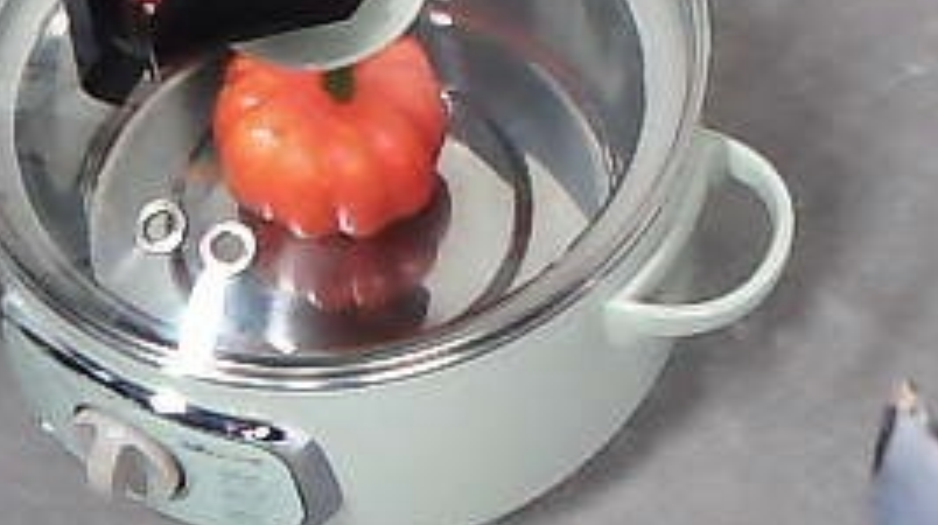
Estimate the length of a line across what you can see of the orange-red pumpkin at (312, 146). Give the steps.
Actual size ≈ 7.9 cm
Edge pixels: (217, 156), (447, 132)
Apparent size = √((447 - 217)² + (156 - 132)²) = 231 px
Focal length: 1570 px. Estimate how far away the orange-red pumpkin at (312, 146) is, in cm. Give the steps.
Distance = focal length × actual size / apparent size = 1570 × 7.9 / 231 = 53.7 cm
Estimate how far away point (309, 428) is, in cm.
45.0
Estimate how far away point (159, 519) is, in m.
0.56
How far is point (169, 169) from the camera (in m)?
0.59
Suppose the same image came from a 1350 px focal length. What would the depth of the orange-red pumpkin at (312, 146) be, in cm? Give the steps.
Distance = focal length × actual size / apparent size = 1350 × 7.9 / 231 = 46.2 cm
